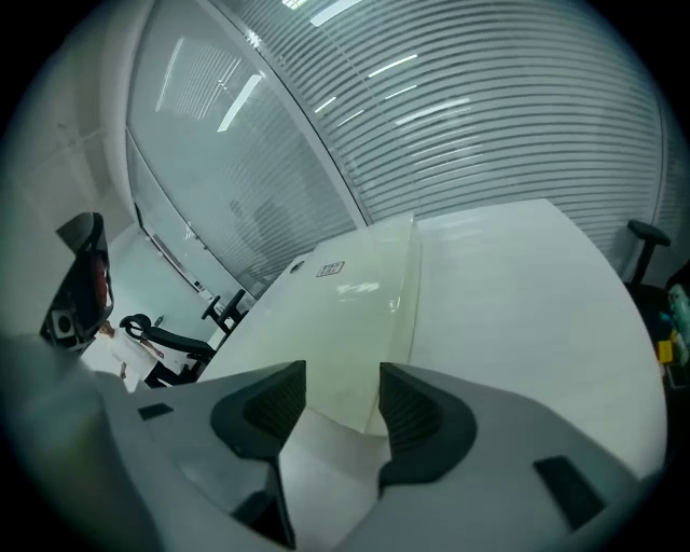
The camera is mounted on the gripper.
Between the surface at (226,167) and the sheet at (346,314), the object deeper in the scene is the surface at (226,167).
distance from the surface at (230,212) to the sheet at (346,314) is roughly 76.0 centimetres
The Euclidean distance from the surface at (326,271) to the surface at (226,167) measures 60.6 centimetres.
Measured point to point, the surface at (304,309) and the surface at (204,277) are 163.9 centimetres apart.
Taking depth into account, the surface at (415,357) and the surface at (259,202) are 65.1 centimetres apart.
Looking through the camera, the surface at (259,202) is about 52.7 centimetres away.
